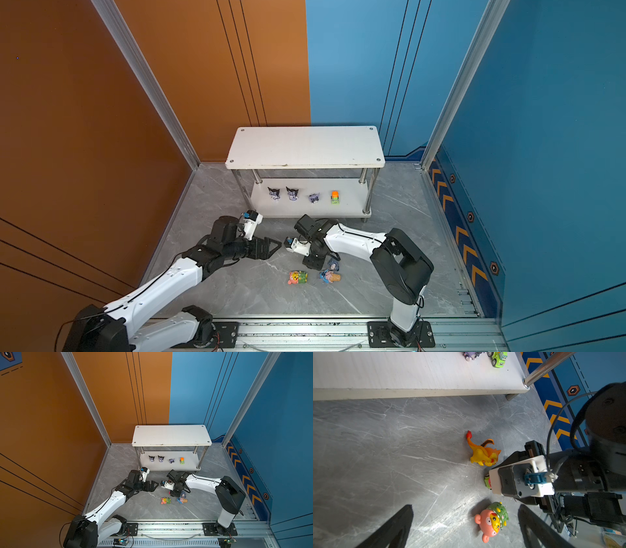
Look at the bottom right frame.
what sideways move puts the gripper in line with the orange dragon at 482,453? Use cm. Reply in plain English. For the fingers to line up with the orange dragon at 482,453, the hand should shift 3.4 cm right.
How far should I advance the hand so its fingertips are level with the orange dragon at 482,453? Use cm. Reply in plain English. The forward offset of the orange dragon at 482,453 from the gripper's fingertips along the tool axis is 13.0 cm.
